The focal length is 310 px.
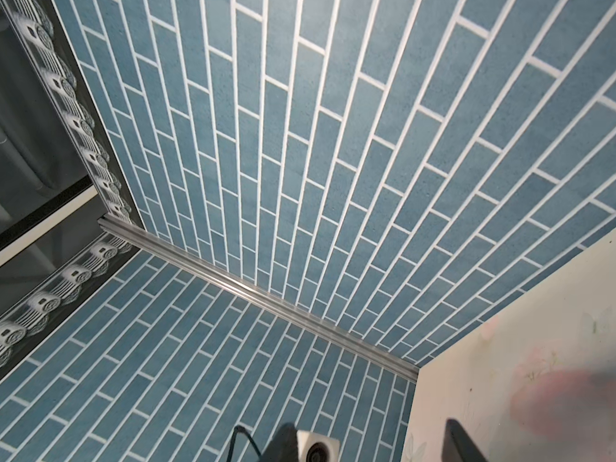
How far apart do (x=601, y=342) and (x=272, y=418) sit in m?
0.666

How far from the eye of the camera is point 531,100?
31.3 centimetres

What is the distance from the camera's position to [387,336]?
774mm

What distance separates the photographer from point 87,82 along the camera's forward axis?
64.0 cm

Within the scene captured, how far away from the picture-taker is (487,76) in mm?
323

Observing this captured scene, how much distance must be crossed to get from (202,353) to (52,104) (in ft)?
1.844

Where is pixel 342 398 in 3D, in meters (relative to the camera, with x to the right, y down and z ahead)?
(0.092, 0.405, 0.763)

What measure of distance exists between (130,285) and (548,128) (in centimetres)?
93.4

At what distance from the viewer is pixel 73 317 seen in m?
0.808

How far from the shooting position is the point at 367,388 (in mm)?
783

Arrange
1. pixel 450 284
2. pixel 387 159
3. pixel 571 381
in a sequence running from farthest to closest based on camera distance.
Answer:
1. pixel 450 284
2. pixel 387 159
3. pixel 571 381

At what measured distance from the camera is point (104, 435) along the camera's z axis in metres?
0.675

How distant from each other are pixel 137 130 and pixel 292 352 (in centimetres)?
56.7

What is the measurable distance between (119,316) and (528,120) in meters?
0.907

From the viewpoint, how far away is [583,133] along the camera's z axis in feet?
0.999

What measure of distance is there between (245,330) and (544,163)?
74.2 cm

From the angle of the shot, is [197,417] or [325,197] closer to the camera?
[325,197]

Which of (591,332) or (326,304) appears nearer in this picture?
(591,332)

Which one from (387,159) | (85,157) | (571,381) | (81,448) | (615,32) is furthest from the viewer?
(85,157)

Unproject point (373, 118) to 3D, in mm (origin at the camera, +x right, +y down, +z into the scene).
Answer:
(92, -140, 417)

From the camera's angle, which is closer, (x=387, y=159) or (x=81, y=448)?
(x=387, y=159)

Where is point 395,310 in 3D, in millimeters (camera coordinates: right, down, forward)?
(205, 174, 680)

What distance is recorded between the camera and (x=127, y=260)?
915 millimetres
